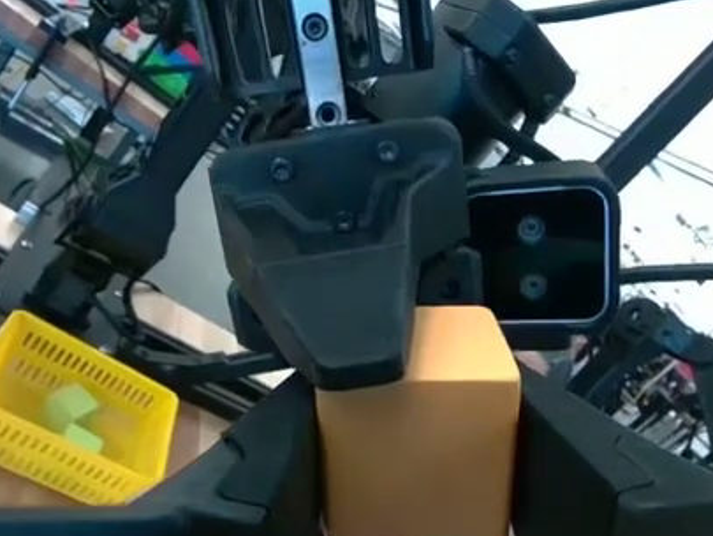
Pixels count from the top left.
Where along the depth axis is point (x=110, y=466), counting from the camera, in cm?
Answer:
40.6 cm
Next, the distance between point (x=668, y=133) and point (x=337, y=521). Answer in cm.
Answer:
55.9 cm
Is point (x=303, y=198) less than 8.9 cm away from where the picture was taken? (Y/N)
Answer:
N
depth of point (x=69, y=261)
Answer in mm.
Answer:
525 mm
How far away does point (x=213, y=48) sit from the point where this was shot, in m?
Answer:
0.166 m
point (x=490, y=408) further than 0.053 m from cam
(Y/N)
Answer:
Y
